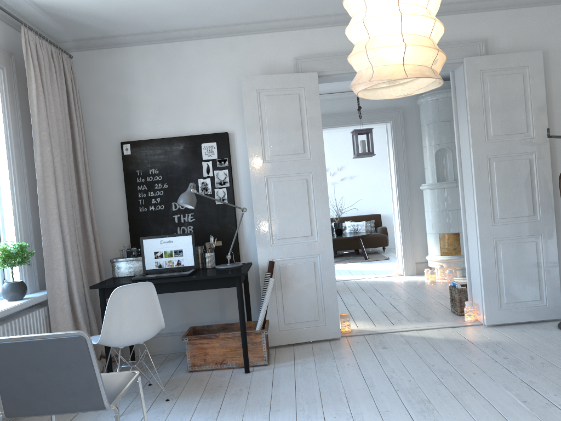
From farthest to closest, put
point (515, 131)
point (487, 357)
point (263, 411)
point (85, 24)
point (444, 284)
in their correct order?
1. point (444, 284)
2. point (515, 131)
3. point (85, 24)
4. point (487, 357)
5. point (263, 411)

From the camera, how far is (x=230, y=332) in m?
4.05

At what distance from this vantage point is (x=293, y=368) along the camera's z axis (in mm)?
3652

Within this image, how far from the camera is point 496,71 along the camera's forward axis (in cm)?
418

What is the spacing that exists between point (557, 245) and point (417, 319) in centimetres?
141

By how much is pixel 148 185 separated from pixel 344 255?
6.31 metres

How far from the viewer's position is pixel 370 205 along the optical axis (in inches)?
445

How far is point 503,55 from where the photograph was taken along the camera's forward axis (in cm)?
417

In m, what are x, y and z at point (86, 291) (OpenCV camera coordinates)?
(-1.54, 0.57, 3.88)

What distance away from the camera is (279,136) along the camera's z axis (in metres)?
4.17

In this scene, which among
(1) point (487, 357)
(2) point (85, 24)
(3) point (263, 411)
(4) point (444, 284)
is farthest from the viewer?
(4) point (444, 284)

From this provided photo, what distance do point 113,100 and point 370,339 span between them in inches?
122

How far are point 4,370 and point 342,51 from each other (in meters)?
3.53

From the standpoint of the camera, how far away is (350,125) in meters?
7.29

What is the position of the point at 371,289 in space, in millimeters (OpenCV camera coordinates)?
(1214, 935, 6466)

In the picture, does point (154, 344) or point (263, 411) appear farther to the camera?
point (154, 344)

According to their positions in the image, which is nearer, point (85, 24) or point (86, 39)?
point (85, 24)

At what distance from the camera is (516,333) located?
4.00 meters

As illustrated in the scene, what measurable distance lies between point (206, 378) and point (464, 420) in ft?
6.03

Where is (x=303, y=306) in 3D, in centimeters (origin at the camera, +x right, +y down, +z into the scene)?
(20, 76, 422)

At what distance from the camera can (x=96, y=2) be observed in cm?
354

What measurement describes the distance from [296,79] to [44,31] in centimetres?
210

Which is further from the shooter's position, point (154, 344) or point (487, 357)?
point (154, 344)
